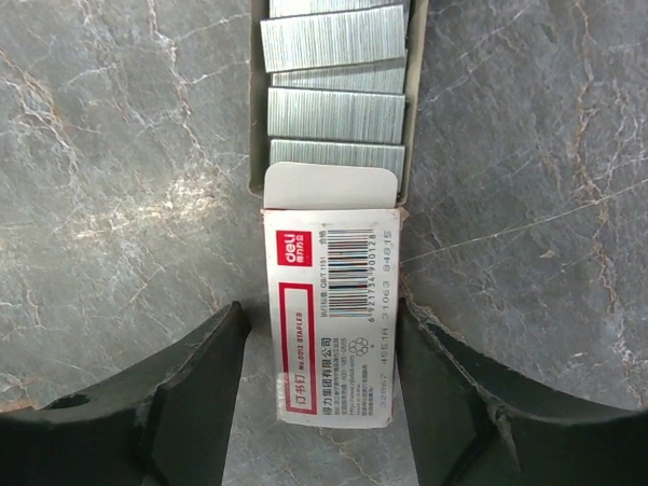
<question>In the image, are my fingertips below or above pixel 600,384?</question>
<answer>Above</answer>
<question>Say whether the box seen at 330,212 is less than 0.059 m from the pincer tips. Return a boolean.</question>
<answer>True</answer>
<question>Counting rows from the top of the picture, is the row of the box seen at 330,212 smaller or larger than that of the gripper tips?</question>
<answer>Smaller</answer>
